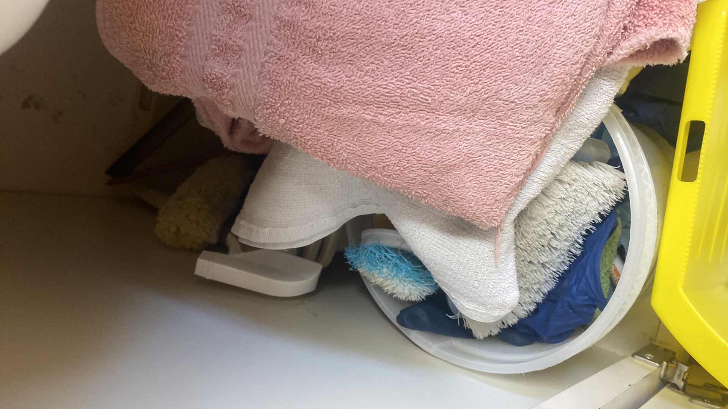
Q1. 40 centimeters of clearance, enough for the cleaning supply container at (626,293)? Format: JSON
A1. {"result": true}

Q2. What is the depth value of the white terry cloth towel at (431,233), in centimetres? Format: JSON
A2. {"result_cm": 48.2}

